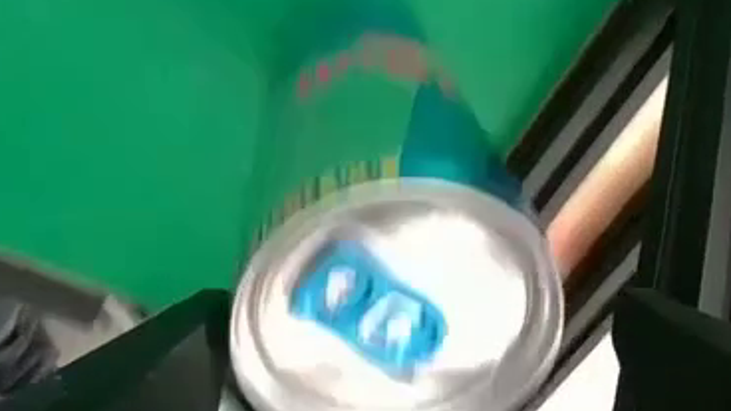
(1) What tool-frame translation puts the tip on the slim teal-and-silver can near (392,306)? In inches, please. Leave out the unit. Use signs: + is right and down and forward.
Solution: [-0.3, -0.2, -0.3]
